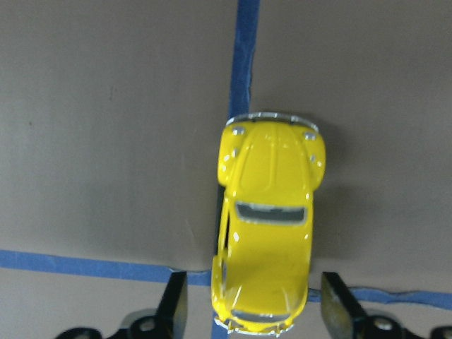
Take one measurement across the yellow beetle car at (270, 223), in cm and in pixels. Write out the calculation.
Actual size ~ 4.2 cm
Endpoints: (218, 219), (311, 227)
Apparent size = sqrt((311 - 218)**2 + (227 - 219)**2) = 93 px
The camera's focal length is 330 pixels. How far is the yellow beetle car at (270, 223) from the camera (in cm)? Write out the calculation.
Depth = focal length * actual size / apparent size = 330 * 4.2 / 93 = 14.9 cm
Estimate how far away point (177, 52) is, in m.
0.152
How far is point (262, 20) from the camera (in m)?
0.149
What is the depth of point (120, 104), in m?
0.157
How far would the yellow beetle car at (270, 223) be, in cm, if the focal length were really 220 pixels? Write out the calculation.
Depth = focal length * actual size / apparent size = 220 * 4.2 / 93 = 9.9 cm
